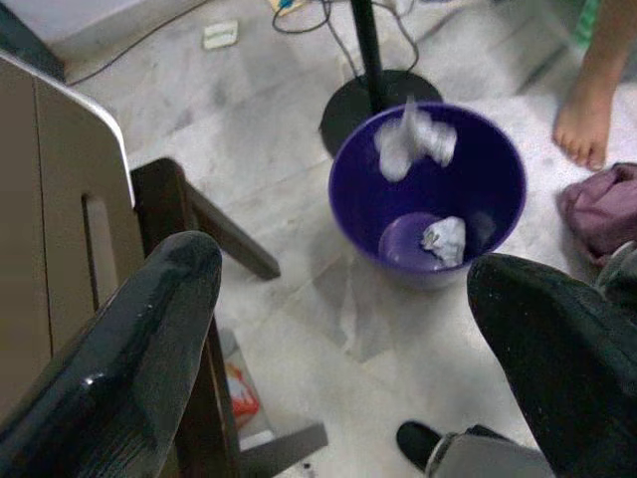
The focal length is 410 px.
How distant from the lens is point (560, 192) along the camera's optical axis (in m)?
0.819

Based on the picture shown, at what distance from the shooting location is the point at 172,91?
3.648 ft

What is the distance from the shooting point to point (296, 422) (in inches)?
29.87

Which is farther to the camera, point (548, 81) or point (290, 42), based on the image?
point (290, 42)

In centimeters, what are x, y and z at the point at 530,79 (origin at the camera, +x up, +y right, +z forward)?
(36.5, 48.3, 92.4)

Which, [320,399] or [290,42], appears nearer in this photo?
[320,399]

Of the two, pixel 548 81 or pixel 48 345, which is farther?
pixel 548 81

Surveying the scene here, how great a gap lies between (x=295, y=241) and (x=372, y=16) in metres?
0.461

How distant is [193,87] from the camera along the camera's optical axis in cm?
110.3

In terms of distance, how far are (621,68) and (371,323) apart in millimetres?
686

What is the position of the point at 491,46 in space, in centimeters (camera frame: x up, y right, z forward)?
(46.4, 41.3, 97.5)

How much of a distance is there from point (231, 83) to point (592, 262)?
933 millimetres

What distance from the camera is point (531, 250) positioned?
78.9 cm

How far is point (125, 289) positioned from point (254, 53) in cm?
116.2

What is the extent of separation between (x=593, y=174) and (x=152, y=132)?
1.047m

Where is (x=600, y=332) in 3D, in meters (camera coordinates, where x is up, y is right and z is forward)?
(-0.015, 0.044, 0.063)

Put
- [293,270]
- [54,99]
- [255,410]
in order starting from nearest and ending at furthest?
[54,99] → [255,410] → [293,270]

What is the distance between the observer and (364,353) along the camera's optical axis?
2.554 ft

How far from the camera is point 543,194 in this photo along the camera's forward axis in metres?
0.823

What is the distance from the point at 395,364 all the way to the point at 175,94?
35.47 inches

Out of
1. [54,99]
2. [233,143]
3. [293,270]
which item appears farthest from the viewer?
[233,143]

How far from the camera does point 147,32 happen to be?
1.218 meters

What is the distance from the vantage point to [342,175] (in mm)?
629
